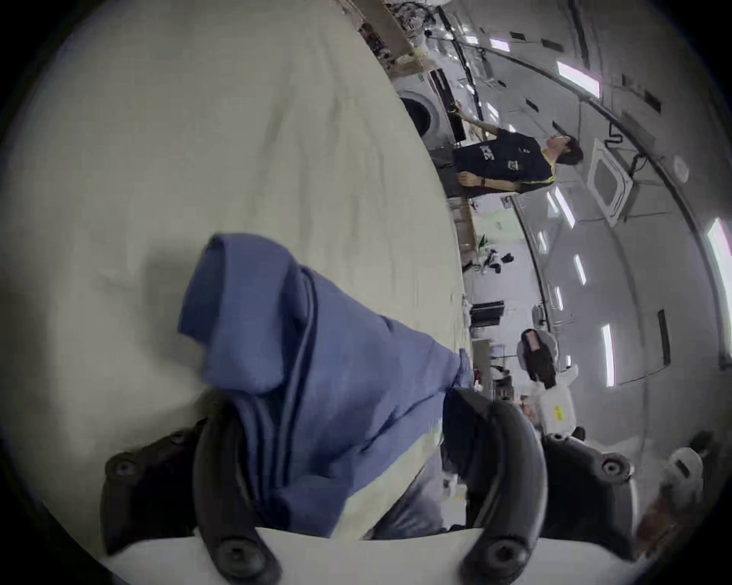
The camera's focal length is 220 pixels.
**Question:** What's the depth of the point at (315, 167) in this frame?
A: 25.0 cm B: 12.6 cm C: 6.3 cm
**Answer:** B

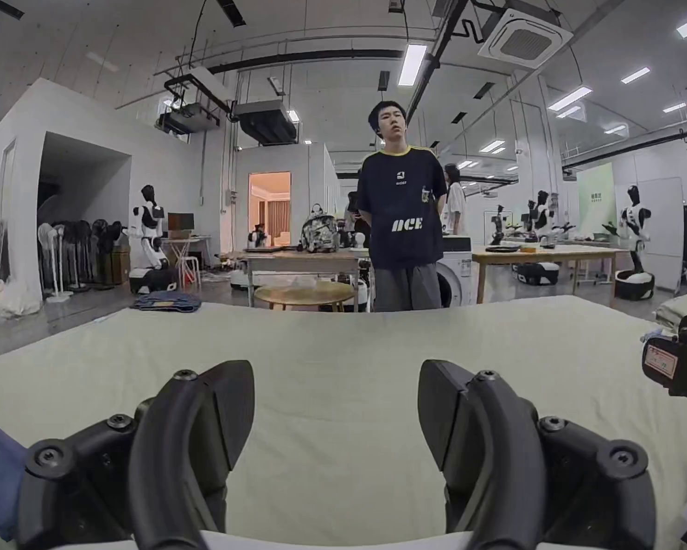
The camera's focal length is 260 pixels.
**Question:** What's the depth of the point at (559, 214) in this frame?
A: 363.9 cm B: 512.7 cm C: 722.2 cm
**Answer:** B

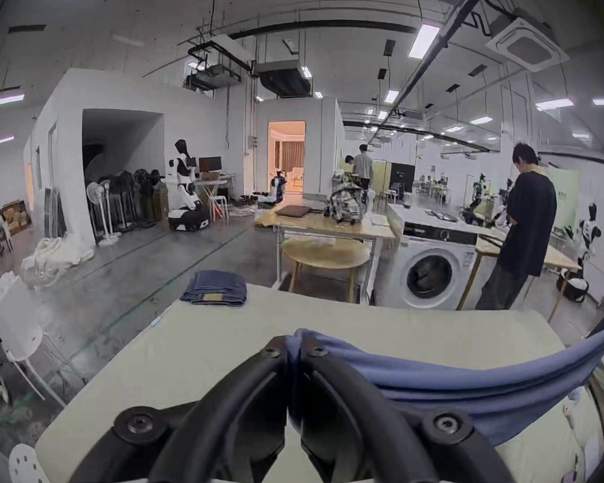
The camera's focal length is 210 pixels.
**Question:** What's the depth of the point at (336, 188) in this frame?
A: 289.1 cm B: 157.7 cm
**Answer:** B

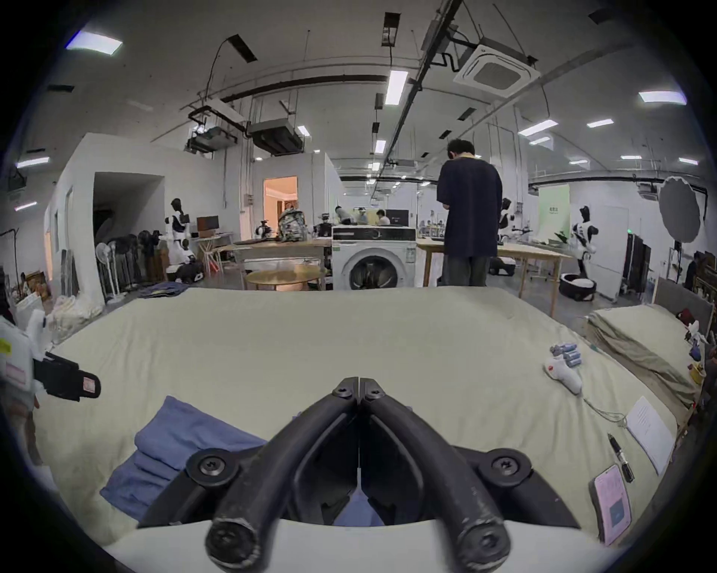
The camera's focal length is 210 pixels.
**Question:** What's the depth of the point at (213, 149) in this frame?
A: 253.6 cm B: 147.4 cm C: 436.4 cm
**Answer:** C

